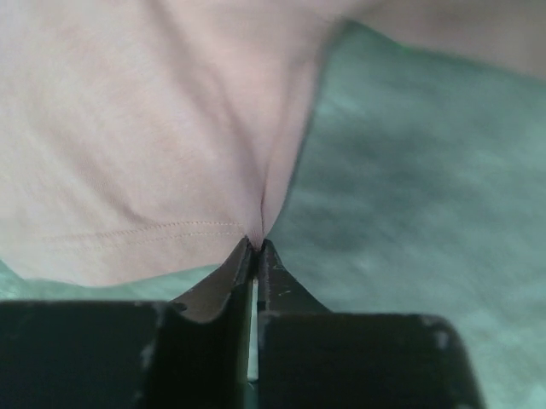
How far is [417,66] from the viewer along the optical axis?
0.345 ft

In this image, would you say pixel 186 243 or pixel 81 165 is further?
pixel 186 243

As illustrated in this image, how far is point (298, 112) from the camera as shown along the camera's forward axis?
0.386 ft

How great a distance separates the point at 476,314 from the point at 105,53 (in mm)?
203

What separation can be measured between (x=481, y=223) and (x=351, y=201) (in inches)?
2.16

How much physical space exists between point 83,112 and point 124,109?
1.7cm

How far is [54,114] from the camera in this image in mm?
128

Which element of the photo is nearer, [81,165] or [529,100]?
[529,100]

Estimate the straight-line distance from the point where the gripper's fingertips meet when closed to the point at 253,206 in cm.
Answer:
1.9

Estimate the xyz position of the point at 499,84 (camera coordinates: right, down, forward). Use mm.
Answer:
(73, -39, 105)

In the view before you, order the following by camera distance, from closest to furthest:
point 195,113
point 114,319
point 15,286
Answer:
point 114,319
point 195,113
point 15,286

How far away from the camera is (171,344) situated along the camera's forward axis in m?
0.04

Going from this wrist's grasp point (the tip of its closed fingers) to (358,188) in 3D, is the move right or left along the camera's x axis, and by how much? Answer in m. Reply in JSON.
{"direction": "right", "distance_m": 0.041}

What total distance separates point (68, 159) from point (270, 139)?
8.7 centimetres

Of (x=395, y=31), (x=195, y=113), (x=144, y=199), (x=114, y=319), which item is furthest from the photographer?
(x=144, y=199)

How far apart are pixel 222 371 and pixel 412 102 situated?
0.330ft

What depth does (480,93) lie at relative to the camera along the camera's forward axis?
0.11 metres

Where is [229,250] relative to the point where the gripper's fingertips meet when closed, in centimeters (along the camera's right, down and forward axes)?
(-1.5, 0.4, 1.4)

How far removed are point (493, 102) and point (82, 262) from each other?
7.98 inches

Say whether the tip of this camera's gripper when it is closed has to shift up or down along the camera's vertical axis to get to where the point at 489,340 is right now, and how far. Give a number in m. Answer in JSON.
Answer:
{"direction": "down", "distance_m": 0.056}

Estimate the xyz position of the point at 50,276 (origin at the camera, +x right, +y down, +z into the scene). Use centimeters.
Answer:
(-12.9, 4.1, 19.3)

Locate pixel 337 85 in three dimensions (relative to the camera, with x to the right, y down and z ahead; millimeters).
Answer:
(22, -41, 112)

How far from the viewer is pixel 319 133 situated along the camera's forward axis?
4.81 inches

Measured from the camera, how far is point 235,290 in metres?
0.09

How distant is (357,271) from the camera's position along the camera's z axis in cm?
16.1

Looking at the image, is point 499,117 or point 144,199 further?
point 144,199

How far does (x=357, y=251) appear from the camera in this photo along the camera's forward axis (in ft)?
0.51
